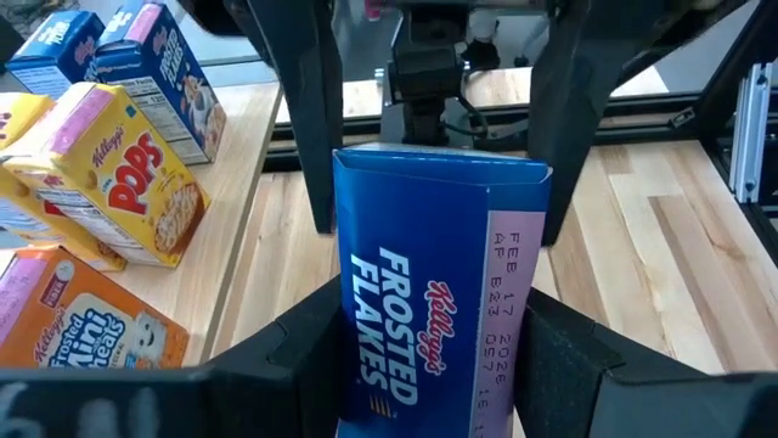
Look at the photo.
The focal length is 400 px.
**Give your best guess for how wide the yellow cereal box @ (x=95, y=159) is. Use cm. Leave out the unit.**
8.2

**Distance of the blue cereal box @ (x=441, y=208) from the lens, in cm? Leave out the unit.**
7.4

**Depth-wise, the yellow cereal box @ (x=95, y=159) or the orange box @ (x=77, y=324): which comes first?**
orange box

